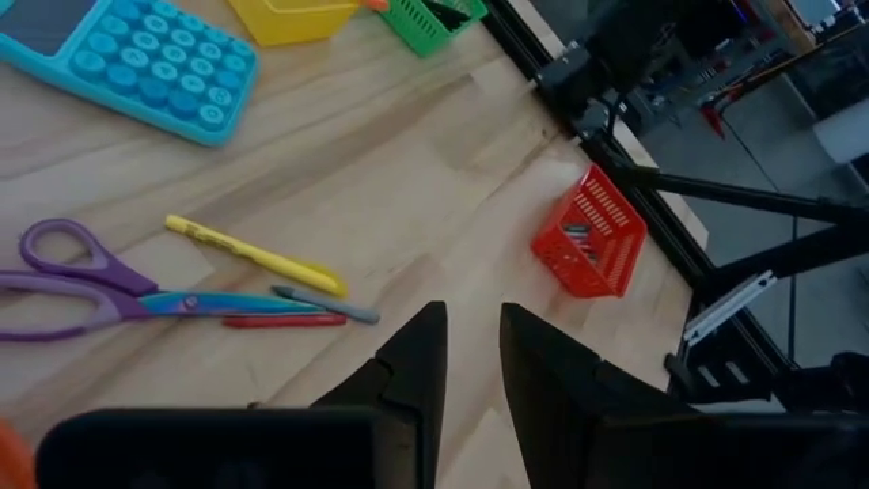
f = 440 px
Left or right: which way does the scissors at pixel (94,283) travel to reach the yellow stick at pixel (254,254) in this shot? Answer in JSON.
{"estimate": "right"}
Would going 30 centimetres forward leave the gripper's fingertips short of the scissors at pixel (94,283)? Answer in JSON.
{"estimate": false}
